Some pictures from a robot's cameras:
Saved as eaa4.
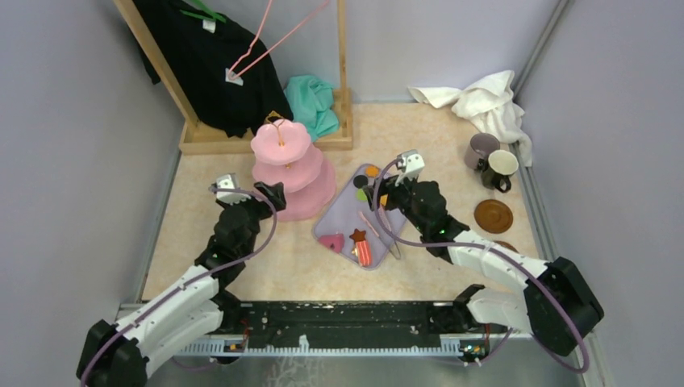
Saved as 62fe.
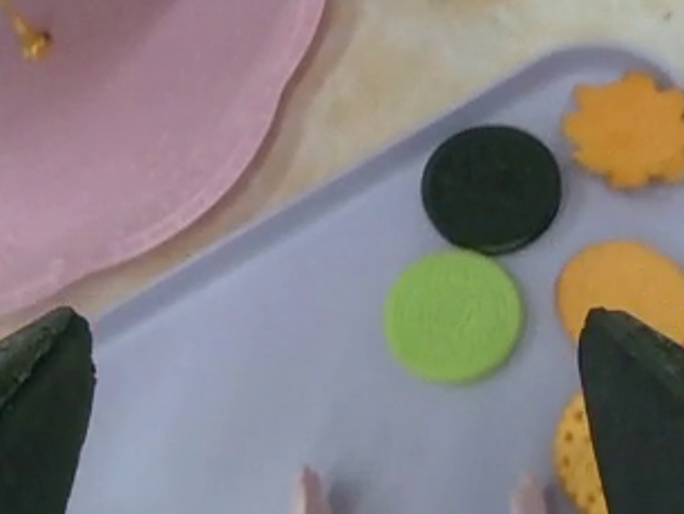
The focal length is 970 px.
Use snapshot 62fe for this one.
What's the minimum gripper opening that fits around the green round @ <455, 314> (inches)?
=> About 1.8 inches
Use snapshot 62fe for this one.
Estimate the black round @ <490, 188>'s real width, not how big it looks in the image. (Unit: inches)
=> About 1.8 inches
